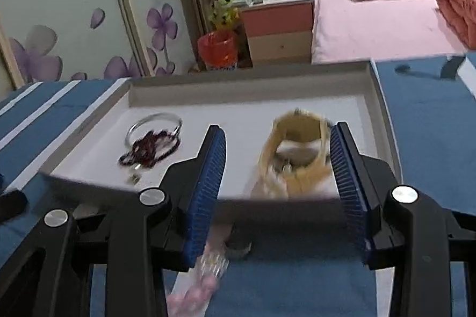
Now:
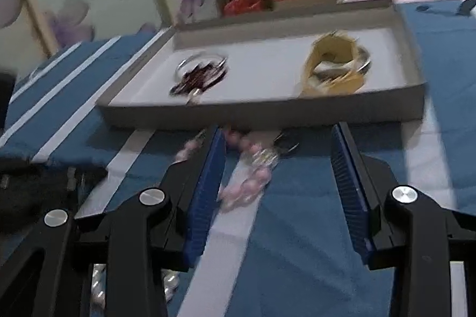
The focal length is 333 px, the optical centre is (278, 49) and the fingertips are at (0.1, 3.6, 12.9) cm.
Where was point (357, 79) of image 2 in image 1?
[322, 171]
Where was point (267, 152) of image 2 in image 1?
[216, 255]
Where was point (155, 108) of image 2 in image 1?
[98, 189]
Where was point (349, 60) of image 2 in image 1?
[316, 138]
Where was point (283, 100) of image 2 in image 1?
[234, 200]
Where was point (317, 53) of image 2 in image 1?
[280, 133]
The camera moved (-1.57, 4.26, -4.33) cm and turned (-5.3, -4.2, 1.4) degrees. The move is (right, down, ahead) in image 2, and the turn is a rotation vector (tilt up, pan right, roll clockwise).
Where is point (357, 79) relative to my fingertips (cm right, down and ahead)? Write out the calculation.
In image 1: (322, 171)
Lens distortion: too large to triangulate
Depth ≈ 28.6 cm
Right of the camera ≈ 6.9 cm
Down from the camera ≈ 2.7 cm
From the fingertips = (right, down, depth) − fingertips = (6.9, 2.7, 28.6) − (0.1, 3.6, 12.9) = (6.8, -0.9, 15.7) cm
Between the fingers? no
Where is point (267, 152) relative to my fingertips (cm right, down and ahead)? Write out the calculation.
In image 1: (216, 255)
Lens distortion: too large to triangulate
Depth ≈ 24.7 cm
Right of the camera ≈ -0.9 cm
Down from the camera ≈ 8.0 cm
From the fingertips = (right, down, depth) − fingertips = (-0.9, 8.0, 24.7) − (0.1, 3.6, 12.9) = (-1.0, 4.4, 11.8) cm
Between the fingers? no
